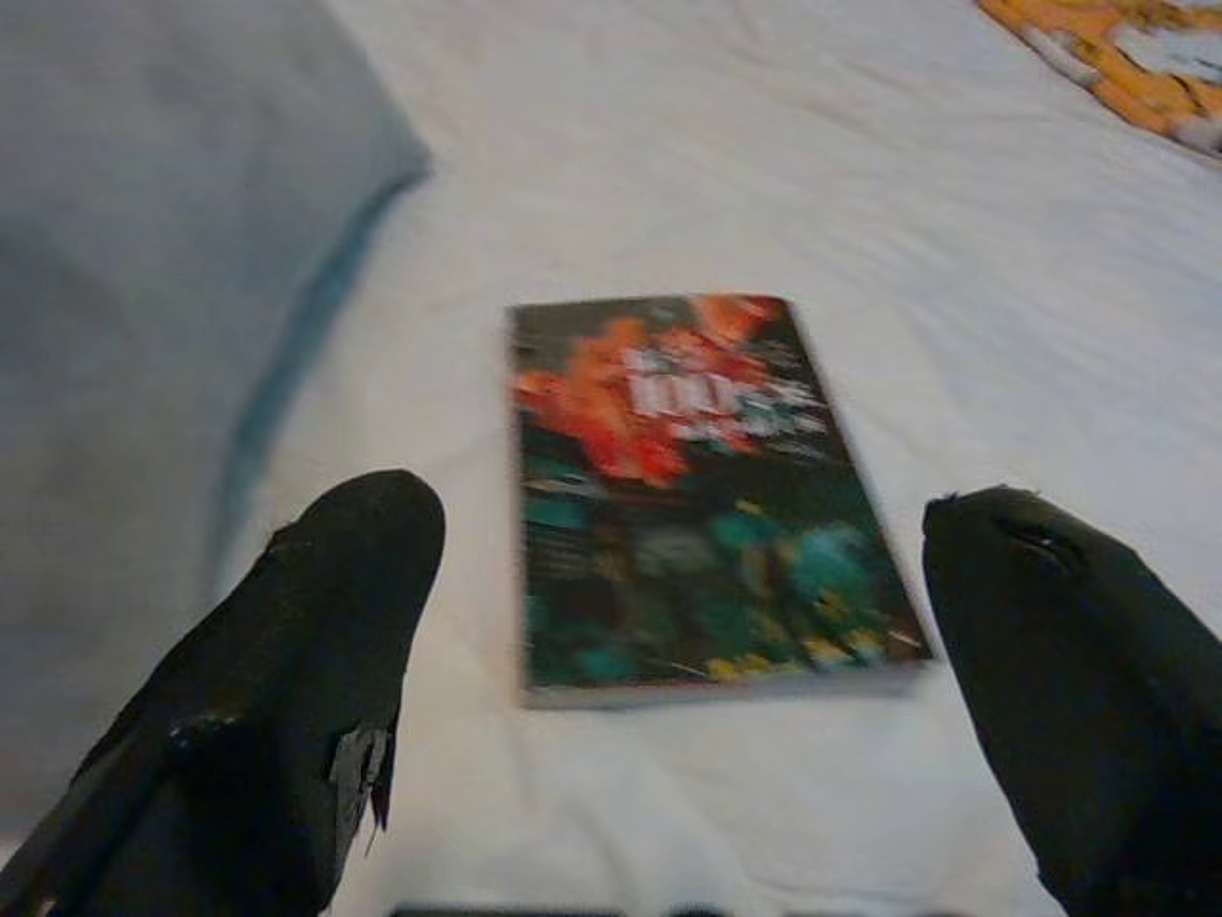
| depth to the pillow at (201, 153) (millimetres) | 241 |
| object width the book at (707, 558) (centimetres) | 13 |
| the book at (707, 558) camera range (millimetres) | 282 |
